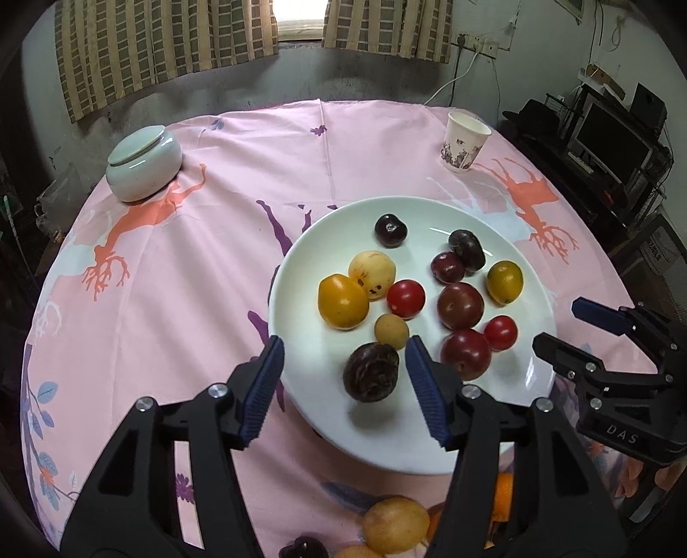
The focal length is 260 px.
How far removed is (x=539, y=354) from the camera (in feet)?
0.430

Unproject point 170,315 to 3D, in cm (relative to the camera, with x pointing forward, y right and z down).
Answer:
(20.8, -16.3, 4.0)

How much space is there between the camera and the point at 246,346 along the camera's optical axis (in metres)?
0.195

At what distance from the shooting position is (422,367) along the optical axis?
0.313 feet

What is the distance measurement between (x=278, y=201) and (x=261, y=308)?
142 mm

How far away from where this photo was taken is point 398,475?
0.147 meters

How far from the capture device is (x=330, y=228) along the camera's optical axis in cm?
24.0

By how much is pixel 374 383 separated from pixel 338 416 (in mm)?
33

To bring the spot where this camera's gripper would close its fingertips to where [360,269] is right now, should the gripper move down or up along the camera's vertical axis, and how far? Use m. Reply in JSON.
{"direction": "up", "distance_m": 0.037}

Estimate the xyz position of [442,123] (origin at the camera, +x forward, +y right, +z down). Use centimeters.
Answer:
(46.9, 21.0, -31.7)

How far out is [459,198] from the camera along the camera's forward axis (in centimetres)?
33.1

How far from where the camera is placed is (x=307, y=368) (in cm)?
17.9

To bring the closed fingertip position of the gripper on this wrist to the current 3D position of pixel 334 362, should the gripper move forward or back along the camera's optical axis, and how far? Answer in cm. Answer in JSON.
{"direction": "forward", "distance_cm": 6.2}

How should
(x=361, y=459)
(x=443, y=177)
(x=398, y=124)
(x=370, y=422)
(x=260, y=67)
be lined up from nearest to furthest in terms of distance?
(x=361, y=459) < (x=370, y=422) < (x=443, y=177) < (x=398, y=124) < (x=260, y=67)

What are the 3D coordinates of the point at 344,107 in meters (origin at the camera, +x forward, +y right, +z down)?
(0.485, 0.002, -0.351)

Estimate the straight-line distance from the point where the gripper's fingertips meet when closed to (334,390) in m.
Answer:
0.068

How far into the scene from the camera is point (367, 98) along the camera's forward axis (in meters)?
0.903

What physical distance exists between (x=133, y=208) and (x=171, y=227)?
0.122 meters

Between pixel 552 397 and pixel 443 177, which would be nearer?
pixel 552 397

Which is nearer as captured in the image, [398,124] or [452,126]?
[452,126]

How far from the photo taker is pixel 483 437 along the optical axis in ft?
0.174

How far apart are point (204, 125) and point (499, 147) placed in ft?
2.020

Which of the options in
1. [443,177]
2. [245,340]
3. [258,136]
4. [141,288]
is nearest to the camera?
[245,340]

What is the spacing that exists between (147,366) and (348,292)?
0.193 metres

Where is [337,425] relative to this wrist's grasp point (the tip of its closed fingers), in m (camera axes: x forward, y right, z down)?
(0.020, -0.003, 0.064)

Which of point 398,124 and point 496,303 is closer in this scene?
point 496,303

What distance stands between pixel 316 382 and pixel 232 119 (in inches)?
20.47
